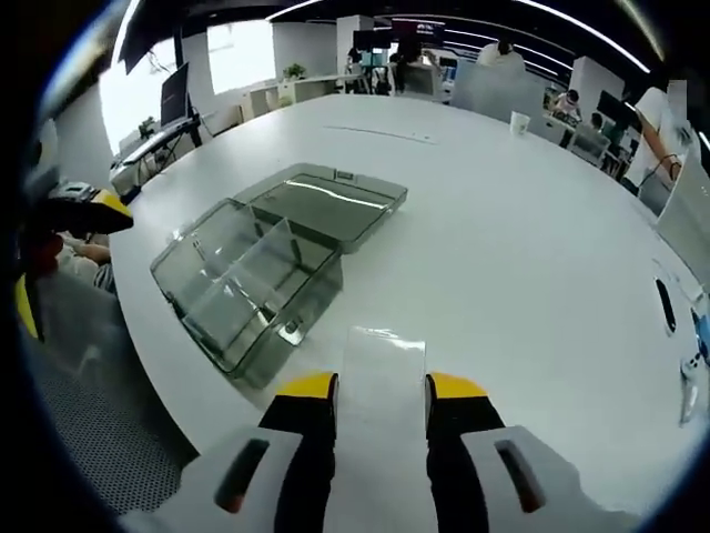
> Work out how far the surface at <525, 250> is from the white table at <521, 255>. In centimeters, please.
1.3 centimetres
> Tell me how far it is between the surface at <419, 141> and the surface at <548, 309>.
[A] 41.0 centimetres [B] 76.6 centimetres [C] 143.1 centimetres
[A]
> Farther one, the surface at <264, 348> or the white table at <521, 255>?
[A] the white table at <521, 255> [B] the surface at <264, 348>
[A]
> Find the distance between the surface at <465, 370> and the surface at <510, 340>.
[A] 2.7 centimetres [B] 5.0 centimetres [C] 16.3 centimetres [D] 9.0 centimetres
[B]
